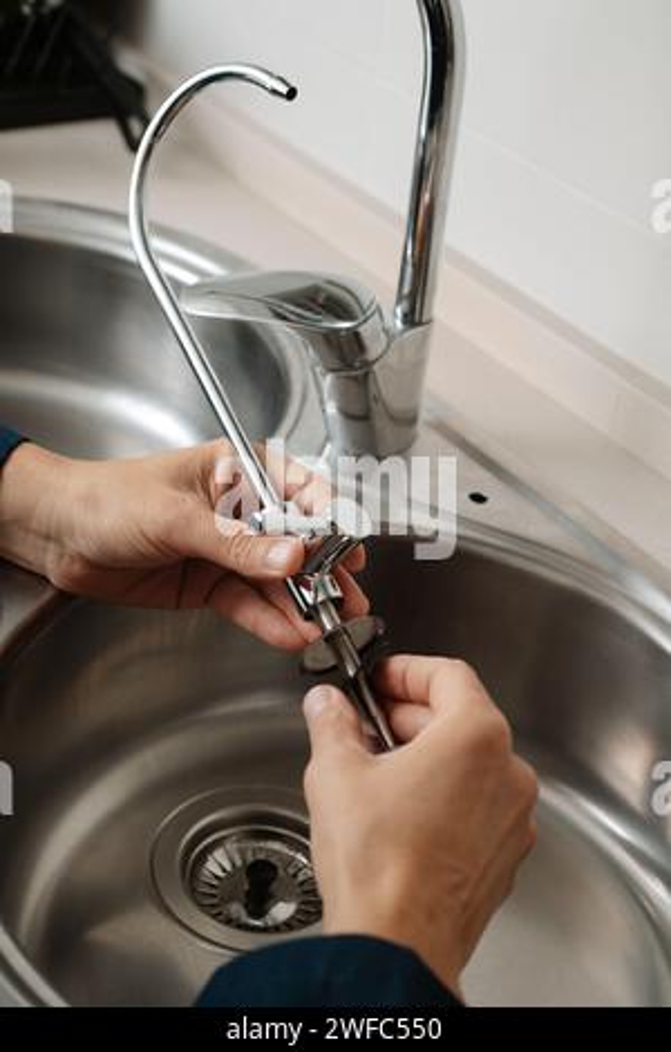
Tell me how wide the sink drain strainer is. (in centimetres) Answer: 9.6
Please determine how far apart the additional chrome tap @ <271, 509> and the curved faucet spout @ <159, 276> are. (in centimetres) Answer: 16.0
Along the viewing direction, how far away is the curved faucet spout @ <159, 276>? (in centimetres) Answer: 114.3
